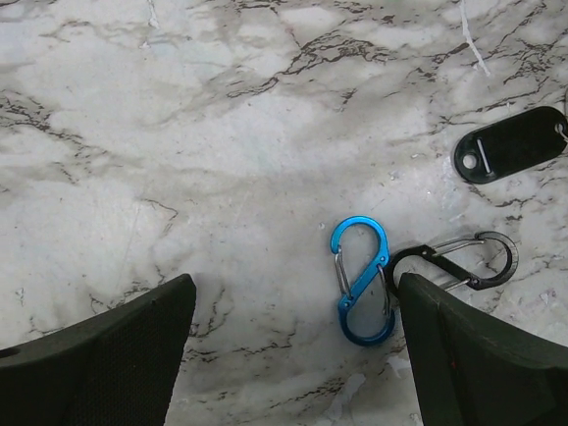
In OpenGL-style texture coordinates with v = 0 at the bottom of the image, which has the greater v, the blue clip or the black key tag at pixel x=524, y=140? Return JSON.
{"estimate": "the black key tag"}

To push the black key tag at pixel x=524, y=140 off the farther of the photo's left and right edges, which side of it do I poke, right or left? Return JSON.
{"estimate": "right"}

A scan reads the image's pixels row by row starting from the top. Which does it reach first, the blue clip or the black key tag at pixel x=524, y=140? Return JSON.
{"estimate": "the black key tag"}

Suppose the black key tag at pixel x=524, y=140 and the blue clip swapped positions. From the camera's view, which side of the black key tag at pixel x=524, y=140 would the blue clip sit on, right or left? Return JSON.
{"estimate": "right"}

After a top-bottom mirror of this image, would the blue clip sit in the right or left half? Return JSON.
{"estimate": "right"}

